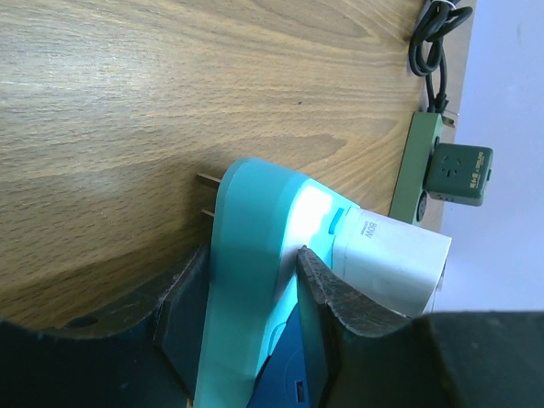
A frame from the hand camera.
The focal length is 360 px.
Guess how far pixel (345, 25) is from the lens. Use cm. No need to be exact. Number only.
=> 25
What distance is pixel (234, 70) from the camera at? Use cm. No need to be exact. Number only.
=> 16
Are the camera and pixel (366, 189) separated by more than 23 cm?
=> yes
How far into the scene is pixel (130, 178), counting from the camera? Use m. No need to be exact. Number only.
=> 0.13
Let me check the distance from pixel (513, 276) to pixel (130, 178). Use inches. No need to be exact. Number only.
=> 35
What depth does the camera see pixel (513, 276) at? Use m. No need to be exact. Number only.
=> 0.78
